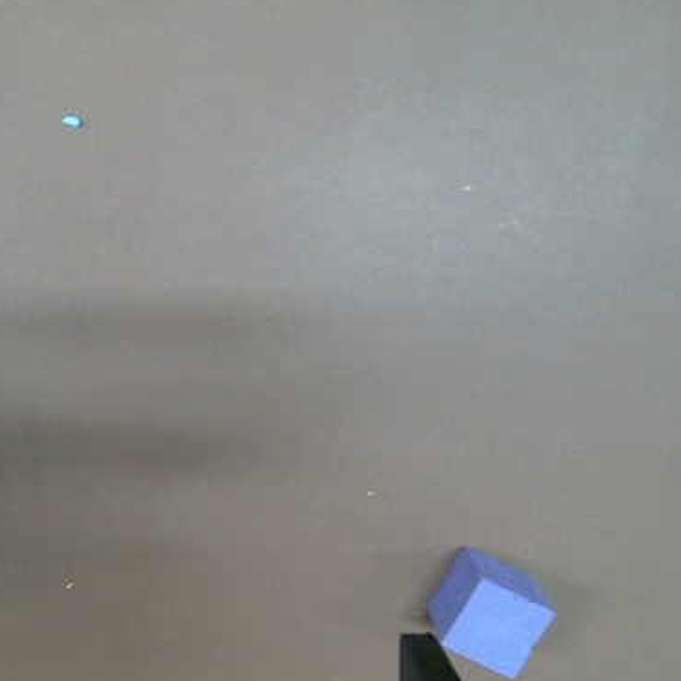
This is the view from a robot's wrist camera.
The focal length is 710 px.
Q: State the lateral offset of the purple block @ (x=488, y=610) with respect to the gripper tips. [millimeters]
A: right 188 mm
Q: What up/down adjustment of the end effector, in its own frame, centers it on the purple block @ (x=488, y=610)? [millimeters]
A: down 135 mm
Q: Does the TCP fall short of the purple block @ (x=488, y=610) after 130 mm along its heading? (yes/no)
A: yes
